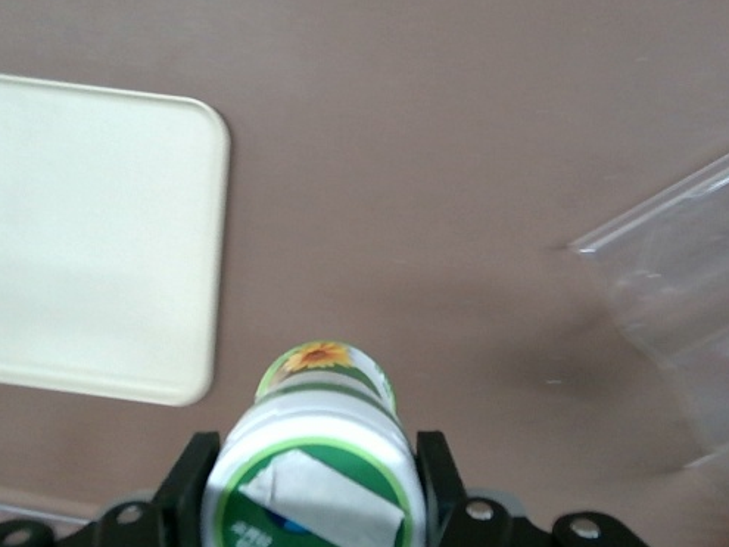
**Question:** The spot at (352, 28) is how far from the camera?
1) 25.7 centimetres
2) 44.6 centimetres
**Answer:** 2

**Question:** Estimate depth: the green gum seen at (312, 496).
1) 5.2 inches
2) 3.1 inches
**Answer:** 1

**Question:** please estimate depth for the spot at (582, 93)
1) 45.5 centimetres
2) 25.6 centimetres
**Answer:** 1

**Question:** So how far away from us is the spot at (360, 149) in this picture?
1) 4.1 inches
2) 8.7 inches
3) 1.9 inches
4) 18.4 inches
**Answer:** 4

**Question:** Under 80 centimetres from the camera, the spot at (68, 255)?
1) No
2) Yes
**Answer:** 2

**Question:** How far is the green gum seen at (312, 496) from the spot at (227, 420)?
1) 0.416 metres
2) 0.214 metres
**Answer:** 1

